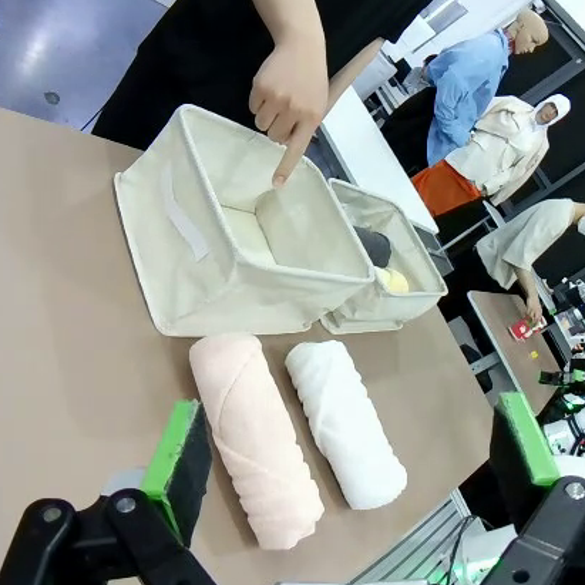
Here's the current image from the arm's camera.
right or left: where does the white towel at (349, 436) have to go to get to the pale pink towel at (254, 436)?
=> left
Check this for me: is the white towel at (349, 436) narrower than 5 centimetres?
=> No
